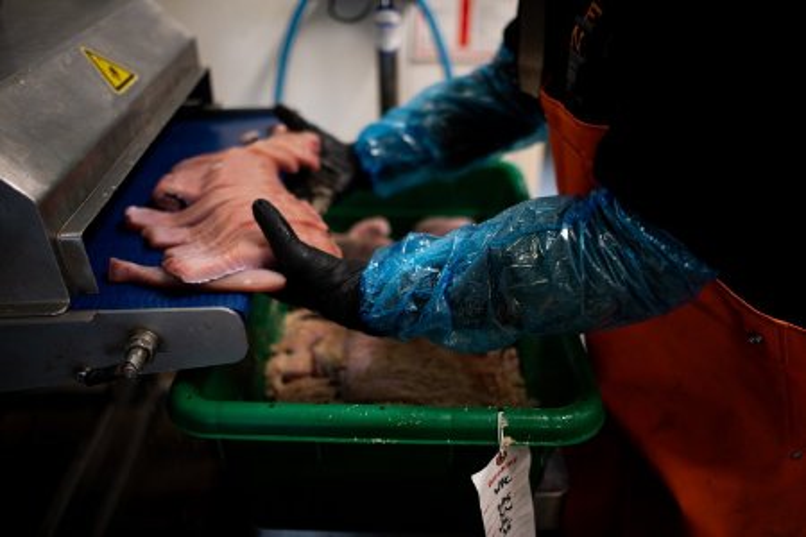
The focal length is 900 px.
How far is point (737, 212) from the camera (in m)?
0.831
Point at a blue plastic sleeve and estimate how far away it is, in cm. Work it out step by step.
Location: (529, 276)
Opposite edges: (364, 294), (701, 262)
Size in the image = sqrt((701 - 364)^2 + (294 - 262)^2) = 339 px
Physical size: about 33.6 cm
Distance = focal length * physical size / size in the image = 900 * 33.6 / 339 = 89.2 cm
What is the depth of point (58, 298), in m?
0.867
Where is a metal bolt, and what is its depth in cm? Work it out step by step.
Location: (138, 351)
Opposite edges: (126, 376), (149, 330)
Size in the image = sqrt((149 - 126)^2 + (376 - 330)^2) = 51 px
Physical size: about 5.0 cm
Distance = focal length * physical size / size in the image = 900 * 5.0 / 51 = 88.2 cm
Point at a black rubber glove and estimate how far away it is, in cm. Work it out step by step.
Location: (312, 271)
Opposite edges: (253, 204), (366, 330)
Size in the image = sqrt((366 - 253)^2 + (330 - 204)^2) = 169 px
Physical size: about 17.6 cm
Distance = focal length * physical size / size in the image = 900 * 17.6 / 169 = 93.7 cm
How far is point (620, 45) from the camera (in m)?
0.910
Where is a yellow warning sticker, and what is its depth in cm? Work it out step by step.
Location: (111, 70)
Opposite edges: (81, 47), (129, 86)
Size in the image = sqrt((129 - 81)^2 + (86 - 47)^2) = 62 px
Physical size: about 7.2 cm
Distance = focal length * physical size / size in the image = 900 * 7.2 / 62 = 104.5 cm
